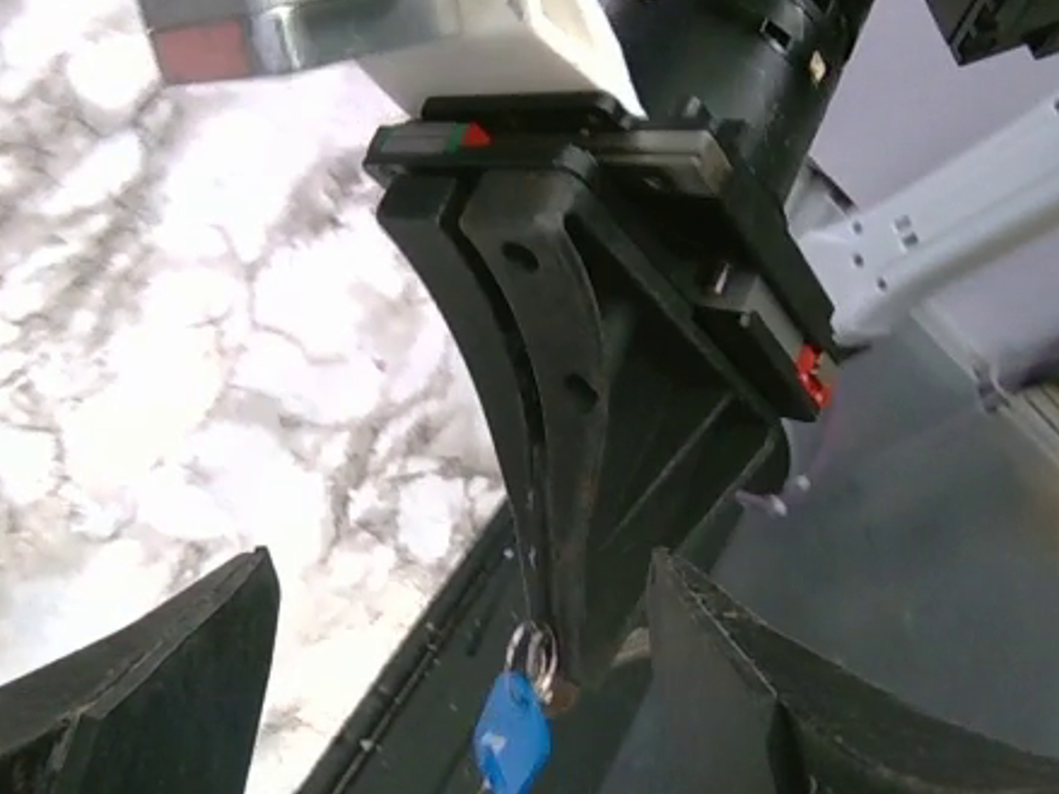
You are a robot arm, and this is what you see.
- For my lab report, what is the width of the blue tag? No need to be exact.
- Best guess: 18 millimeters.
- Need depth of the blue tag from the camera. No need to be exact.
- 214 millimeters or so.
